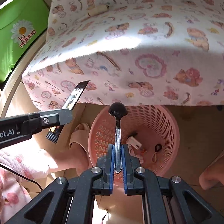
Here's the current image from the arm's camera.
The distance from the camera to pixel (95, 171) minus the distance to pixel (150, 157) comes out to -36 cm.
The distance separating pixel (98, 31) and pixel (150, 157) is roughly 46 cm.
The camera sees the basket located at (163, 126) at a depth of 34 cm.
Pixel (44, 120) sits 10 cm from the camera.
